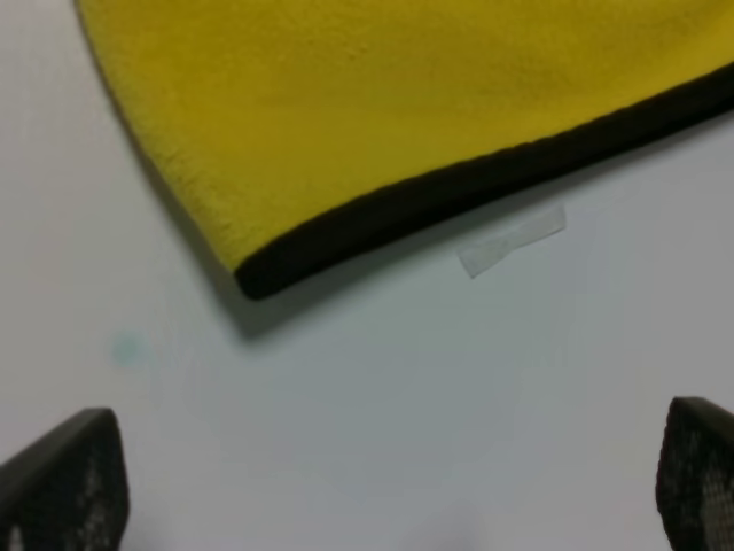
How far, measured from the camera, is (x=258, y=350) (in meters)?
0.190

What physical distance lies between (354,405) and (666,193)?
0.415 feet

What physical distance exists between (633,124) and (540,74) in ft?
0.105

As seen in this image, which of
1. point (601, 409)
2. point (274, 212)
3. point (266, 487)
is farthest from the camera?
point (601, 409)

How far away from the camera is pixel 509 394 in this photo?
0.218m

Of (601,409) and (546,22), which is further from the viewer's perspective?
(601,409)

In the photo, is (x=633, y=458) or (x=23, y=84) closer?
(x=23, y=84)

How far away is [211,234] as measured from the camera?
166mm

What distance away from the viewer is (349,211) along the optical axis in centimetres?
16.5

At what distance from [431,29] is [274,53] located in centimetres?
4.2

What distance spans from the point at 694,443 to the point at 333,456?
0.118 m

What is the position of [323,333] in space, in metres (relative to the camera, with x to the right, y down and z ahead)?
(-0.013, 0.016, 0.196)

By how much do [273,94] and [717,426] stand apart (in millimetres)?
130

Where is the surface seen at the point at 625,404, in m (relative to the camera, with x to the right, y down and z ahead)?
(0.085, 0.043, 0.234)

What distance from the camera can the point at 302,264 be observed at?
0.170 meters

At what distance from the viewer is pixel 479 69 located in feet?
0.615

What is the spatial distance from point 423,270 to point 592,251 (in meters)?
0.060

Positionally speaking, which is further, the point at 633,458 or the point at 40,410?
the point at 633,458

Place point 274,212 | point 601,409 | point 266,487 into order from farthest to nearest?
point 601,409 > point 266,487 > point 274,212

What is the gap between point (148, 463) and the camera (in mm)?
181

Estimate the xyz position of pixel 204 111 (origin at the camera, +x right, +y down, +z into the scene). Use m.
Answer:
(-0.041, -0.041, 0.173)

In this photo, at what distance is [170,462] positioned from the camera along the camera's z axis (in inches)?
7.22

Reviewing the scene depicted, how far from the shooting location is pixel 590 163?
218 mm
